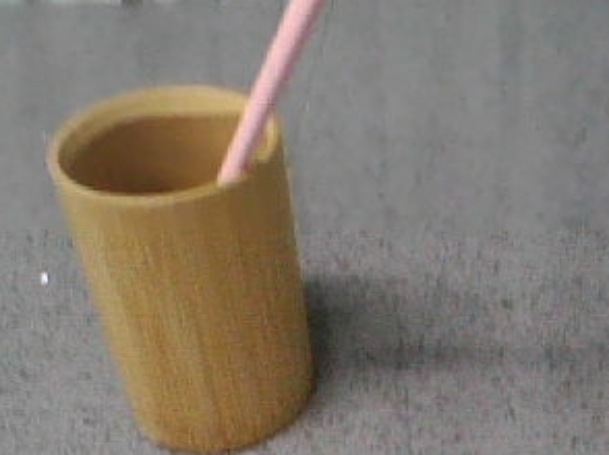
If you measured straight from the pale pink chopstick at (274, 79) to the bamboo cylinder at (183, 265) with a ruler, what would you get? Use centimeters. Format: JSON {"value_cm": 7.9}
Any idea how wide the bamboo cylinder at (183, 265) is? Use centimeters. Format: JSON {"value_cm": 7.8}
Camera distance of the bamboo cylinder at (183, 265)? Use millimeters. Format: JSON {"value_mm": 352}
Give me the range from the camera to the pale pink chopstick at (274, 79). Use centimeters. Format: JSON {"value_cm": 30.9}
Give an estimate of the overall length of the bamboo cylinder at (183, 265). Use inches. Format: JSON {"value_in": 5.7}
